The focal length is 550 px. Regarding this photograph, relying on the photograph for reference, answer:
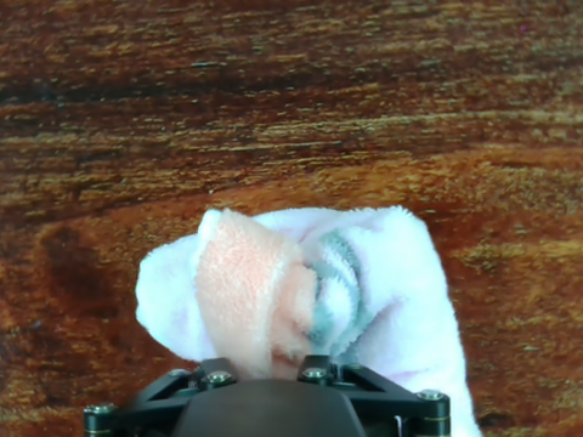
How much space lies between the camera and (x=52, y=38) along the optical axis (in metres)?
0.27

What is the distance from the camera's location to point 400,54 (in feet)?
0.89

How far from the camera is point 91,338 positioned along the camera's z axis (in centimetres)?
28.6

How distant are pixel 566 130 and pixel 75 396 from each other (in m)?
0.29

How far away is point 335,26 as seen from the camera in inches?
10.62

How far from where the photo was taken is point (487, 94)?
0.897ft

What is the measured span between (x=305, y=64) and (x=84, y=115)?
0.11 metres

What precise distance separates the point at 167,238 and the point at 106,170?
46 millimetres

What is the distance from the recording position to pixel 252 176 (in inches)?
10.93

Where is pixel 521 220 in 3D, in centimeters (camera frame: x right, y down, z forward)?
(11.5, 0.1, 28.0)

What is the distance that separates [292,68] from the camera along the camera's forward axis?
0.891 feet

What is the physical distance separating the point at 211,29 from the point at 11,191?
5.16 inches

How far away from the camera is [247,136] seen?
27.5cm

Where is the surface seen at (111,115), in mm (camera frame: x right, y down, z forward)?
(-91, -52, 274)

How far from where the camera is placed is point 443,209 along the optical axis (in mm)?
279

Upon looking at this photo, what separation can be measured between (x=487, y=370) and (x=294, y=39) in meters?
0.20

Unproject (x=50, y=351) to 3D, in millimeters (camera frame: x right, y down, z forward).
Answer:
(-128, 71, 287)

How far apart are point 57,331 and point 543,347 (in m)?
0.25
